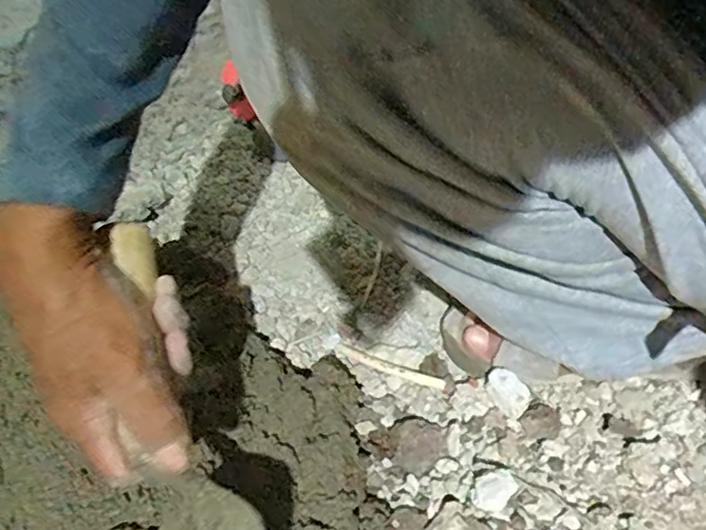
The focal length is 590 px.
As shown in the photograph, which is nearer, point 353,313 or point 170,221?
point 353,313

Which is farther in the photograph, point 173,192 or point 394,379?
point 173,192

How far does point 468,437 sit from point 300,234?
11.82 inches

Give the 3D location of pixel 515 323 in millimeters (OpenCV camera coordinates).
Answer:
(109, 39, 395)

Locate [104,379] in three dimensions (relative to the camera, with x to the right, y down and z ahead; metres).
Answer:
(-0.122, 0.056, 0.289)

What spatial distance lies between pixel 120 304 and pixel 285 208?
0.405m

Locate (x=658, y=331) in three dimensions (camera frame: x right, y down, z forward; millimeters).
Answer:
(215, 47, 416)

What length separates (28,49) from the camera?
0.798 m

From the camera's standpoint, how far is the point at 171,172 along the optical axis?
2.433ft

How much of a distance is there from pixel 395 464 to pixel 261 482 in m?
0.108

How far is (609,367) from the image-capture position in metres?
0.427

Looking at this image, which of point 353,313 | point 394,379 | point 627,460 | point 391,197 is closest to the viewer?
point 391,197

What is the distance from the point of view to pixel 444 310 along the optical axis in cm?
57.7

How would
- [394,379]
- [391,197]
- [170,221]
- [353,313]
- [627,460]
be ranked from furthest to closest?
1. [170,221]
2. [353,313]
3. [394,379]
4. [627,460]
5. [391,197]

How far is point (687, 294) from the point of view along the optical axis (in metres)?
0.326

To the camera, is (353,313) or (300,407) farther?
(353,313)

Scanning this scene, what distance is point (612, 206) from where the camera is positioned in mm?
271

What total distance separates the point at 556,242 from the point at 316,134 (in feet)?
0.444

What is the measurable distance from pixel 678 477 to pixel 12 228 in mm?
464

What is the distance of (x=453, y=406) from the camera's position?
0.483 m

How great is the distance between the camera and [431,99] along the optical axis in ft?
0.715

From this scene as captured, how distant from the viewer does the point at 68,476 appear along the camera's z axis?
41.7 centimetres

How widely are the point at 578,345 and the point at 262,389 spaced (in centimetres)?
23.7
